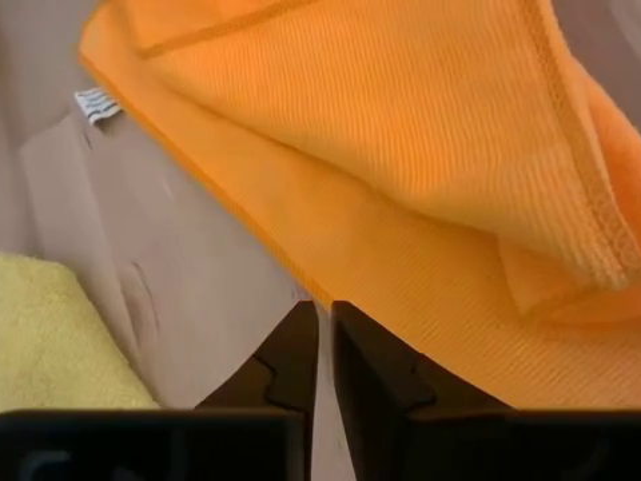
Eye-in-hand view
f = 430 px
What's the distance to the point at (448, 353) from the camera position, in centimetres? Depth: 16 centimetres.
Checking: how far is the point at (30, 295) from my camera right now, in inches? Roughly 8 inches from the viewpoint.
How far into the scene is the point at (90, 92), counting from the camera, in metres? Depth: 0.22 metres.
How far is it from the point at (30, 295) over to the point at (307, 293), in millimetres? The distance is about 129 millimetres.
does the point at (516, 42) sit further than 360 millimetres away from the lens No.
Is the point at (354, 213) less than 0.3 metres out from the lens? Yes.
